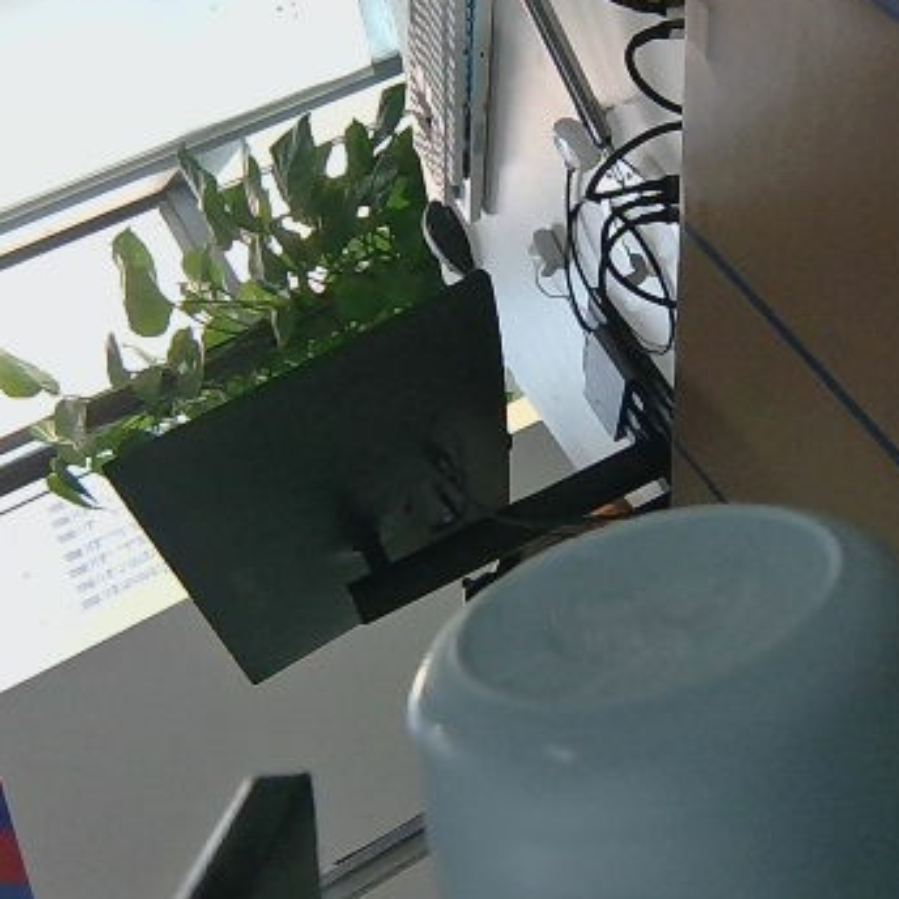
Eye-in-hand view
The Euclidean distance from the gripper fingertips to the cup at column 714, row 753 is 4.7cm.
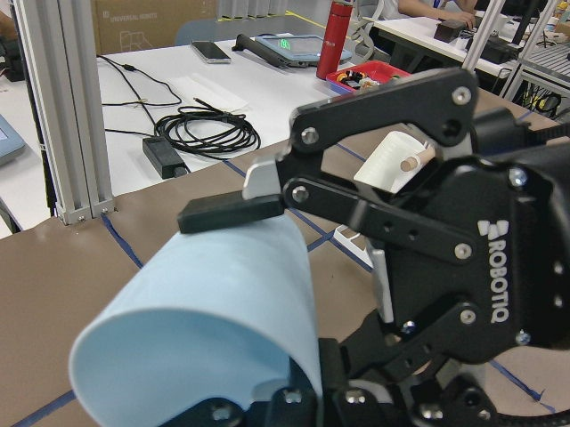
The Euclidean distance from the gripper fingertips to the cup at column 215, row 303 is 6.2cm.
